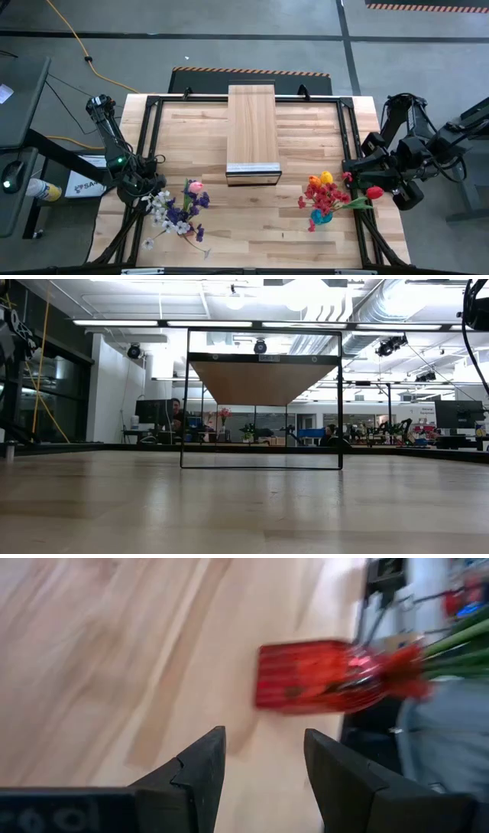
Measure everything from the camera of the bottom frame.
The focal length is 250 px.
(1) So how far away from us is the red ribbed vase at 313,676 in this picture? Roughly is fine.
Solution: In this image, the depth of the red ribbed vase at 313,676 is roughly 7 inches.
(2) Relative to where the hand is now, is the red ribbed vase at 313,676 left or right?
Solution: From the hand's current position, the red ribbed vase at 313,676 is to the right.
